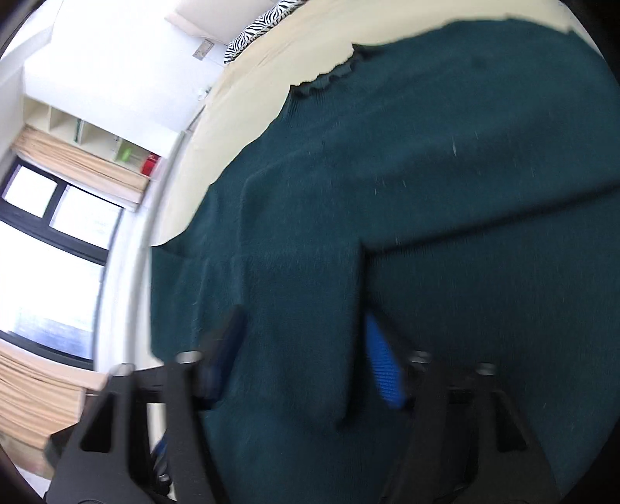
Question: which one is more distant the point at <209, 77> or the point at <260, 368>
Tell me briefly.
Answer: That's the point at <209, 77>.

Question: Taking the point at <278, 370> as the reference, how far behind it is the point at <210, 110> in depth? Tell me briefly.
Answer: About 341 mm further away.

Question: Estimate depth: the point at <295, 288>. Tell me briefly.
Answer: It's about 112 mm away.

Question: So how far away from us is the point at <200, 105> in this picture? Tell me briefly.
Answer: About 1270 mm from the camera.

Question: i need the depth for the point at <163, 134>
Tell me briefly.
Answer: The point at <163, 134> sits about 1375 mm away.

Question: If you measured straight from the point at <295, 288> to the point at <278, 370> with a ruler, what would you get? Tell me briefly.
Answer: roughly 42 mm

